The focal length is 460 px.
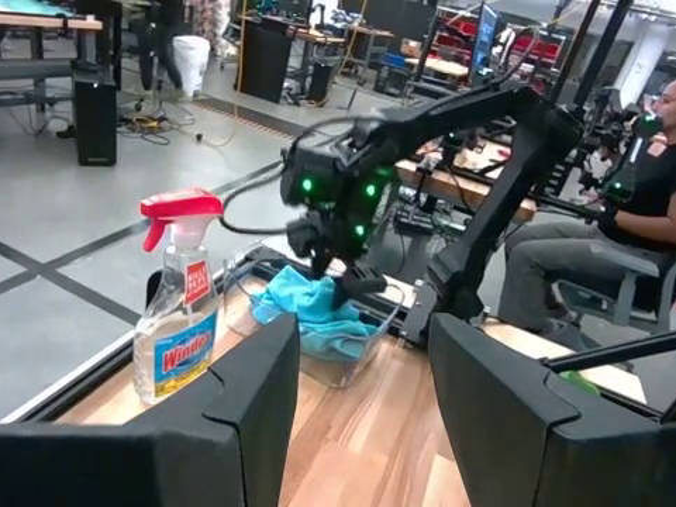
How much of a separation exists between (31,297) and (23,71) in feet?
7.076

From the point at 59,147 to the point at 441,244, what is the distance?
2926mm

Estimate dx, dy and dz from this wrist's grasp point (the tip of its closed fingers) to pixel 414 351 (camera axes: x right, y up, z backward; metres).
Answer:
(0.122, -0.145, -0.662)

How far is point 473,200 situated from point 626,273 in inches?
27.32

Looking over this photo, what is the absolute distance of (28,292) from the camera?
76.52 inches

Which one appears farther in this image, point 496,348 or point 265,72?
point 265,72

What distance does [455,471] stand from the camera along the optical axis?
1.891 ft

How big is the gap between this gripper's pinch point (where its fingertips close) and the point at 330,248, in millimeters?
495

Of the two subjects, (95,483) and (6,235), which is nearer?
(95,483)

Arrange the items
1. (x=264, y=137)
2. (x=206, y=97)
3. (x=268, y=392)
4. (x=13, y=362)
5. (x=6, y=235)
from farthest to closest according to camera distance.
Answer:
(x=206, y=97), (x=264, y=137), (x=6, y=235), (x=13, y=362), (x=268, y=392)

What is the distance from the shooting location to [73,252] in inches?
89.85

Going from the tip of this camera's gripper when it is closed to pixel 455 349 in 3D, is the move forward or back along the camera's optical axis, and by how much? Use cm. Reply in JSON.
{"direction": "back", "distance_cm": 2.1}

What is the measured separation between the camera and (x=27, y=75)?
3.203 metres

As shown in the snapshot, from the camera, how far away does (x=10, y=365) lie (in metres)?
1.585

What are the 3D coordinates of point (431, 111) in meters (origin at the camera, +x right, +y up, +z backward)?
(0.116, 0.176, -0.570)

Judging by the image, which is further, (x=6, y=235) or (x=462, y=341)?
(x=6, y=235)

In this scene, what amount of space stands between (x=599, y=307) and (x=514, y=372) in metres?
2.132

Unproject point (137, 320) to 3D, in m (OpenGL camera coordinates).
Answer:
(-0.869, -0.290, -1.947)

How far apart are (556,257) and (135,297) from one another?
189.3 cm

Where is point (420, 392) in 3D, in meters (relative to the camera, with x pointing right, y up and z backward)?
(0.124, -0.209, -0.689)

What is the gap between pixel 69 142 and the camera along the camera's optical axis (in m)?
3.542

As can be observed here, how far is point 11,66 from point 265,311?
11.554ft

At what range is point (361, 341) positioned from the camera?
66.5 centimetres

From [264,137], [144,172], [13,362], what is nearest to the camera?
[13,362]

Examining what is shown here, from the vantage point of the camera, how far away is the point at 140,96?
4851 millimetres

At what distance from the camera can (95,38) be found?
3.455 m

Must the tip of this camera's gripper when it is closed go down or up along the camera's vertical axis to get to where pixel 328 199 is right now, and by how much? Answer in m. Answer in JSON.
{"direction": "up", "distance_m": 0.088}
